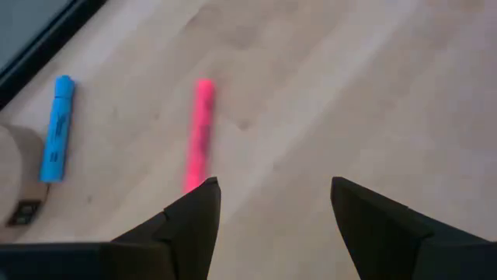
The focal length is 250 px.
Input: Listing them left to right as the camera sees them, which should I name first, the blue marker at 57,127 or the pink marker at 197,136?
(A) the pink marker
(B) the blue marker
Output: B
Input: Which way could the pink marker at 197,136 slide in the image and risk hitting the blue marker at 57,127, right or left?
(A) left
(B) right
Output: A
